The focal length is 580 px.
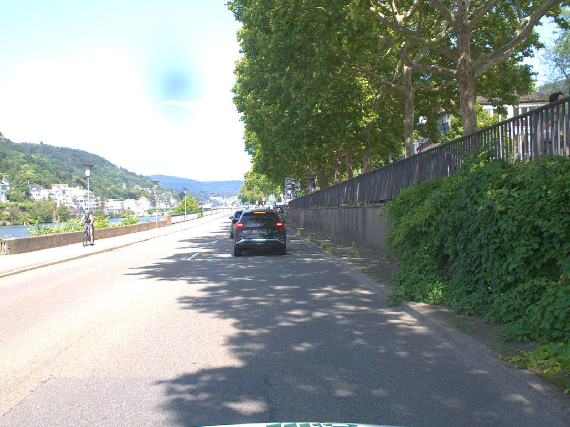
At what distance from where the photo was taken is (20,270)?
16.5 m

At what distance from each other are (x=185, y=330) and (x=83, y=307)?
9.63 feet

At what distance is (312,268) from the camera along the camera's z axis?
588 inches

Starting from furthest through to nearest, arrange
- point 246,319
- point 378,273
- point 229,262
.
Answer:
point 229,262 > point 378,273 > point 246,319

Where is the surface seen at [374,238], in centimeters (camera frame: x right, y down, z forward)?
(271, 71, 1744)

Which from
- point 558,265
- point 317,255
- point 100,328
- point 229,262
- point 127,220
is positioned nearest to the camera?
point 558,265

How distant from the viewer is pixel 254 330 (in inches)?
292

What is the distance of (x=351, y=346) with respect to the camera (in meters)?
6.50

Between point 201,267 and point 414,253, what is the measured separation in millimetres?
7064

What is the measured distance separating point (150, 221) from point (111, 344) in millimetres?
52123

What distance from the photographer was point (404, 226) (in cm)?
1012

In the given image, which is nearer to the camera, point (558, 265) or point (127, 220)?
point (558, 265)

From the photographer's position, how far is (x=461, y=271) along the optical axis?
8.73 m

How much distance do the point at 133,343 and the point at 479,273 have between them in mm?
4788

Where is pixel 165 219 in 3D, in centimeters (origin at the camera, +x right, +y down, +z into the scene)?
(-1255, 56, 6017)

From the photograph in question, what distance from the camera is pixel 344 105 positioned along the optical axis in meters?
29.5

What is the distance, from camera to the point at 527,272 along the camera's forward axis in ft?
22.4

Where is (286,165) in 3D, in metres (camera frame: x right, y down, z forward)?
(0.17, -5.03, 63.71)

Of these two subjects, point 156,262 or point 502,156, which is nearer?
point 502,156

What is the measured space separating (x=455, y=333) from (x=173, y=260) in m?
13.0

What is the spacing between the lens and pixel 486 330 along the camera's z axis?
6.47 metres

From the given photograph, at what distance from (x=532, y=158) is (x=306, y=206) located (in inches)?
1487

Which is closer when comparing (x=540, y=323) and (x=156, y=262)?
(x=540, y=323)
